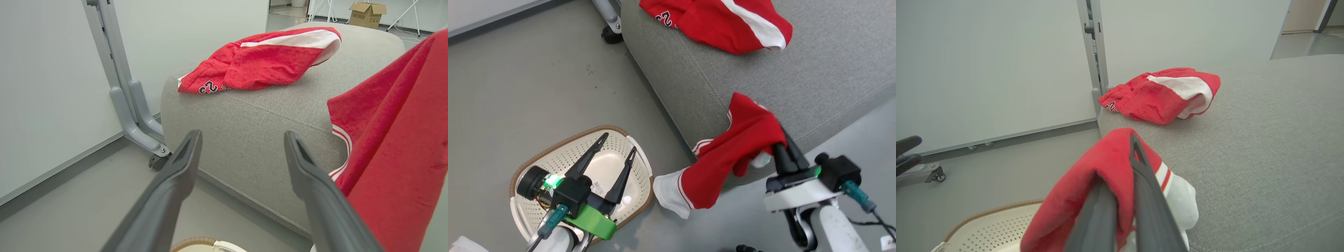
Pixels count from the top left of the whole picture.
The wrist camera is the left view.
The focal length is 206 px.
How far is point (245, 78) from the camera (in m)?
0.394
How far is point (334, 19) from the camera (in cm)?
312.9
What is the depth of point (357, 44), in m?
0.657
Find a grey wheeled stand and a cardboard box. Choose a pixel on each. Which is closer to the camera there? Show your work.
Grey wheeled stand: pixel (135, 107), depth ~ 70.5 cm
Cardboard box: pixel (366, 15), depth ~ 249.8 cm
Depths: 70.5 < 249.8
Closer to the camera: grey wheeled stand
